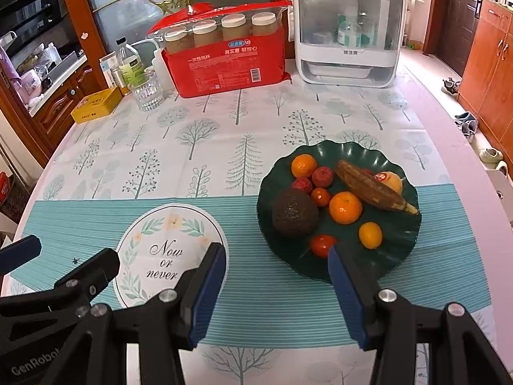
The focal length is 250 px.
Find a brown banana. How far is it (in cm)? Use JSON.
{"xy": [372, 189], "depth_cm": 29.1}
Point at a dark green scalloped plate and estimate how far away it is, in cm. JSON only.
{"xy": [392, 261], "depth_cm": 28.0}
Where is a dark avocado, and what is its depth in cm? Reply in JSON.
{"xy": [295, 212], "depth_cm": 30.2}
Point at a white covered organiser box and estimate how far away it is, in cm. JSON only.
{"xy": [350, 41], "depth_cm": 47.0}
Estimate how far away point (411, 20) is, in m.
2.273
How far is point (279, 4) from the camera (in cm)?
43.3
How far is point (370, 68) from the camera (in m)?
0.528
